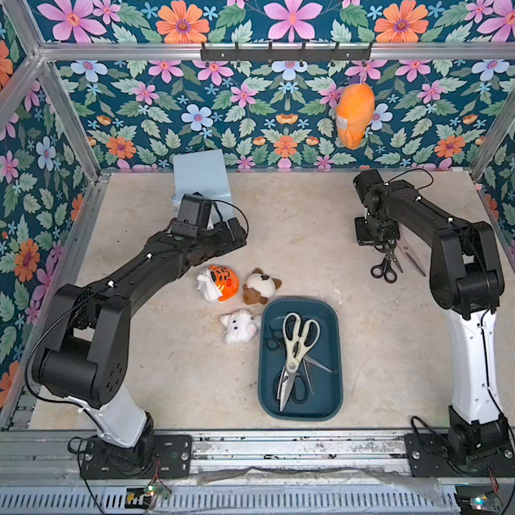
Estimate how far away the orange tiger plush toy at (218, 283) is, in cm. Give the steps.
True size ≈ 9.9 cm
Opposite edges: (196, 283), (239, 283)
Apparent size = 239 − 196 = 43 px
Focal length ≈ 400 px
Distance = focal length × true size ÷ apparent size = 400 × 9.9 ÷ 43 = 92.1 cm
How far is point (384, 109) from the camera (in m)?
1.11
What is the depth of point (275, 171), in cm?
125.1
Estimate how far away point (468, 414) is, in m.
0.65
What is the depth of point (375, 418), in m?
0.80
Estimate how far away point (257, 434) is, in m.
0.79
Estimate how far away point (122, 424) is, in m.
0.60
